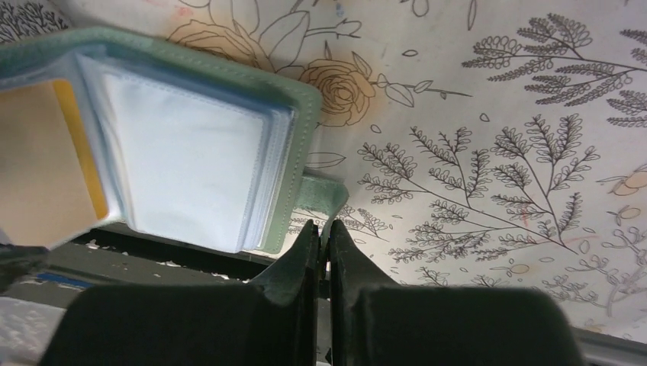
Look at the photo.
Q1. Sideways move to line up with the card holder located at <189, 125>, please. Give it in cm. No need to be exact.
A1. left: 5 cm

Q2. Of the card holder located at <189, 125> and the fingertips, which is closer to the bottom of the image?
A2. the fingertips

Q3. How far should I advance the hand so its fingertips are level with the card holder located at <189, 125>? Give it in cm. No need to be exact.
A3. 1 cm

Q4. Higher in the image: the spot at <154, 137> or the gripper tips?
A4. the spot at <154, 137>

